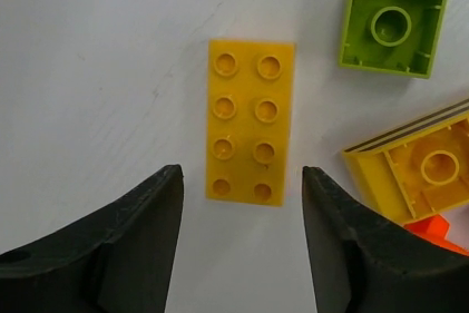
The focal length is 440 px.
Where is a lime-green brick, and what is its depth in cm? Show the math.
Pixel: (394, 13)
Opposite edges: (345, 17), (439, 31)
Apparent size = √((439 − 345)² + (31 − 17)²) = 95 px
Actual size ≈ 3.2 cm
Distance from the camera = focal length × actual size ÷ apparent size = 440 × 3.2 ÷ 95 = 14.8 cm
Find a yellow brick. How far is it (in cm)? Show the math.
Pixel: (248, 72)
Opposite edges: (242, 202), (252, 43)
Apparent size = √((252 − 242)² + (202 − 43)²) = 159 px
Actual size ≈ 6.2 cm
Distance from the camera = focal length × actual size ÷ apparent size = 440 × 6.2 ÷ 159 = 17.2 cm
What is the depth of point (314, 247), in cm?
12.1
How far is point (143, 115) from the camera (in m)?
0.193
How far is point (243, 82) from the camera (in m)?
0.163
